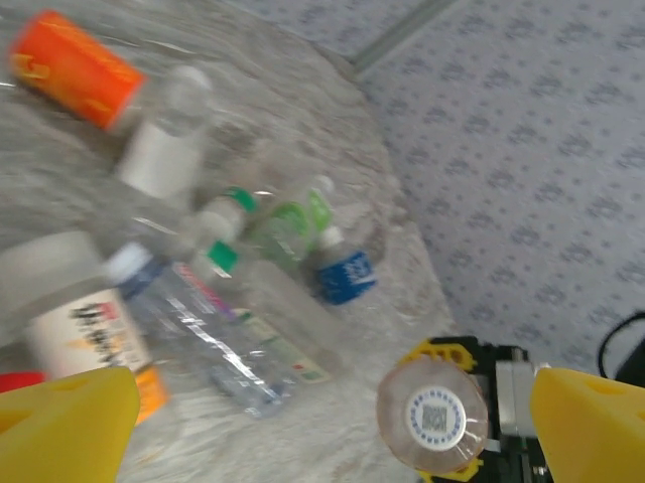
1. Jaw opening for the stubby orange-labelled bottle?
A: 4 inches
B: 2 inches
B
